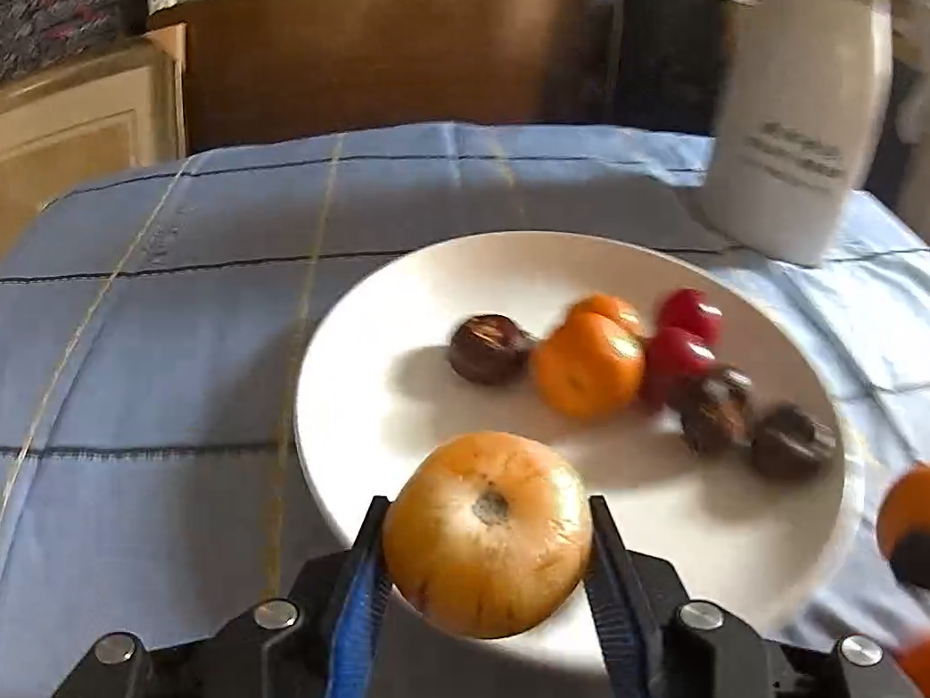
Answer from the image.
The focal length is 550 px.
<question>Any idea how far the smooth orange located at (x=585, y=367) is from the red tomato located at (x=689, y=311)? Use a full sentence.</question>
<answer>The direct distance between the smooth orange located at (x=585, y=367) and the red tomato located at (x=689, y=311) works out to 8.0 centimetres.</answer>
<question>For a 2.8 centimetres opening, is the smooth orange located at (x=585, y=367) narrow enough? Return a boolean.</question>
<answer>False</answer>
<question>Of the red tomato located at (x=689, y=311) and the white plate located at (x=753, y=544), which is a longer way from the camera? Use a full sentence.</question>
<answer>Between the red tomato located at (x=689, y=311) and the white plate located at (x=753, y=544), the greater distance from the camera belongs to the red tomato.</answer>
